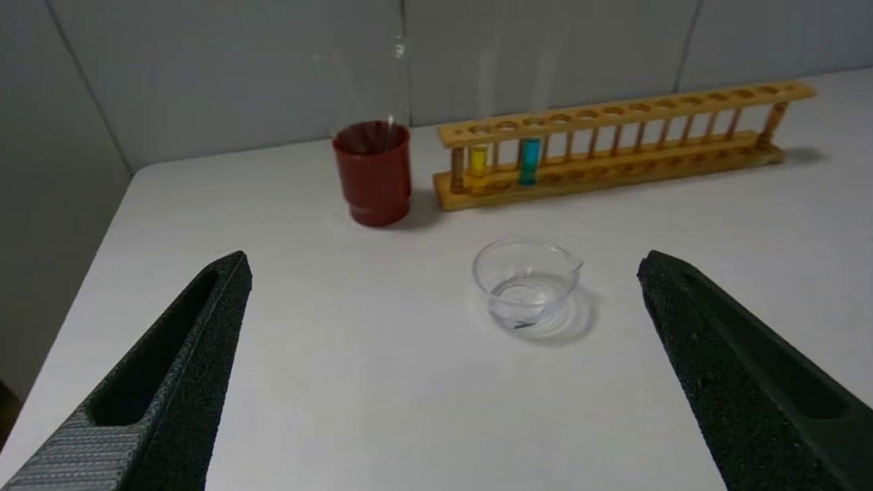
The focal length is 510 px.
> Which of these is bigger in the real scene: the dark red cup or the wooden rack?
The wooden rack.
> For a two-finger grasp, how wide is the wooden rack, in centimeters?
About 9.2 cm.
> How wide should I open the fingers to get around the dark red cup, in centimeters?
About 7.2 cm.
